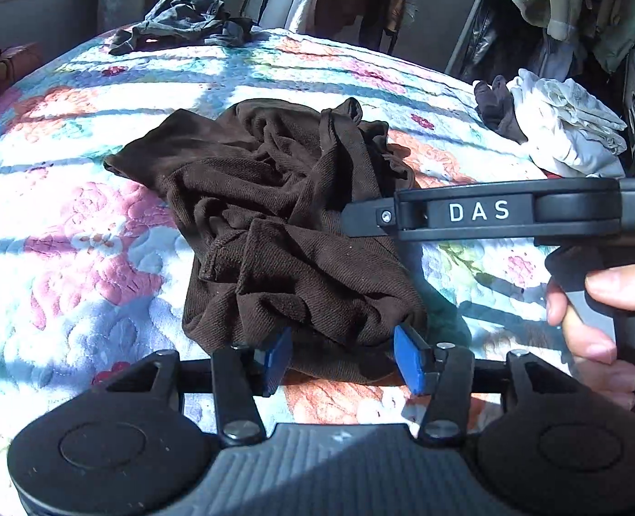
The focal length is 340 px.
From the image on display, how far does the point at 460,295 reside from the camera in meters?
0.306

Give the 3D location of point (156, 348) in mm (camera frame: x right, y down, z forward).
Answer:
(-116, 65, 218)

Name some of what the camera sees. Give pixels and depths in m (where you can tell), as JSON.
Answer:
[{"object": "brown garment", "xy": [285, 229]}, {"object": "quilt", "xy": [84, 225], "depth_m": 0.263}]

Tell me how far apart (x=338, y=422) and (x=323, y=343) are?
0.214 feet

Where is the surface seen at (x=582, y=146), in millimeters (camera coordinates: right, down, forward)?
(532, -226, 508)

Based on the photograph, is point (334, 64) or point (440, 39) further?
point (440, 39)

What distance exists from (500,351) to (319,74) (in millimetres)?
581

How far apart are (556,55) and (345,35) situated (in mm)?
913

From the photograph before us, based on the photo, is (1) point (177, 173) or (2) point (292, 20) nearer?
(1) point (177, 173)

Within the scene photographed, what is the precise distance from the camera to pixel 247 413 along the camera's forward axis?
0.069m

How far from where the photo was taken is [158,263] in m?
0.263

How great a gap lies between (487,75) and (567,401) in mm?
1425

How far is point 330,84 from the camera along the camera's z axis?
22.60 inches

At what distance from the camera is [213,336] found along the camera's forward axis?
191mm

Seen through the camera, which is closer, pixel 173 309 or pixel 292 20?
pixel 173 309

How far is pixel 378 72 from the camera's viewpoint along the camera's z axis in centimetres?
69.9

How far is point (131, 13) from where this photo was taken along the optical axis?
0.794m

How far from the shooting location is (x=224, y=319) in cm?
19.4
